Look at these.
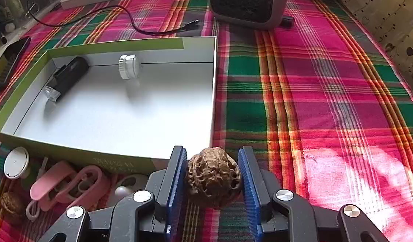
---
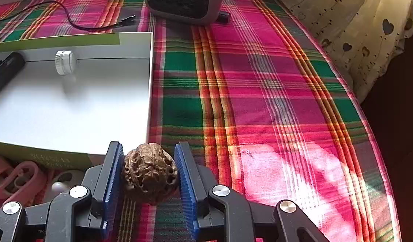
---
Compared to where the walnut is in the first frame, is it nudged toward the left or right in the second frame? Left
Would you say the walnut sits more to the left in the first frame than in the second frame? No
